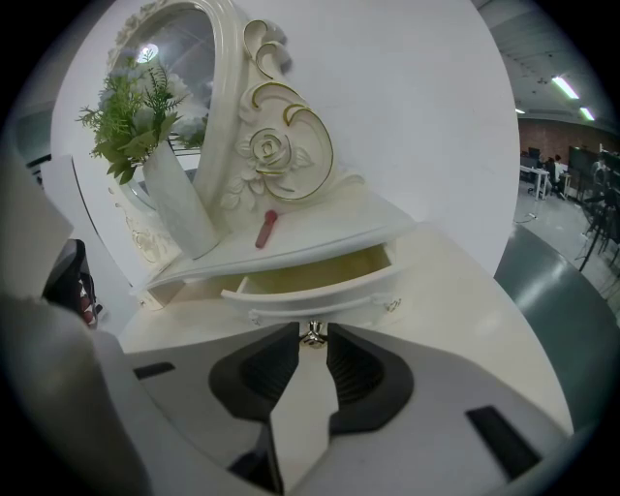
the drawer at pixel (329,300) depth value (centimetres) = 11
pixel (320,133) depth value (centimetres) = 16
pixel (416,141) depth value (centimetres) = 18
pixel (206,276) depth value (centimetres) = 16
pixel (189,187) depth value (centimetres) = 18
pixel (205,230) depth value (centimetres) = 20
